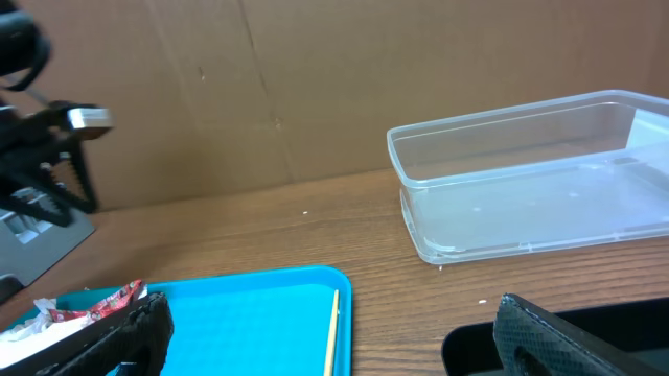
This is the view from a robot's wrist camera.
- tool tip to the chopstick: 10.5in.
